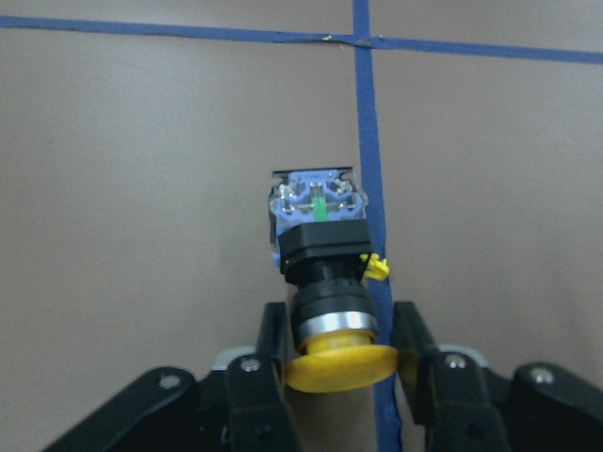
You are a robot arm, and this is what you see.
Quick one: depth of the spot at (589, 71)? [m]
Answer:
The spot at (589, 71) sits about 0.259 m away.
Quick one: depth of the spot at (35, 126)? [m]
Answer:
The spot at (35, 126) sits about 0.208 m away.
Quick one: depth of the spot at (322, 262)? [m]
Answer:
The spot at (322, 262) sits about 0.153 m away.
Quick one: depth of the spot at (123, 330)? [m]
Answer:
The spot at (123, 330) sits about 0.166 m away.
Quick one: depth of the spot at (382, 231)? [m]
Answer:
The spot at (382, 231) sits about 0.196 m away.
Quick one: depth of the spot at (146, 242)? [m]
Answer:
The spot at (146, 242) sits about 0.184 m away.
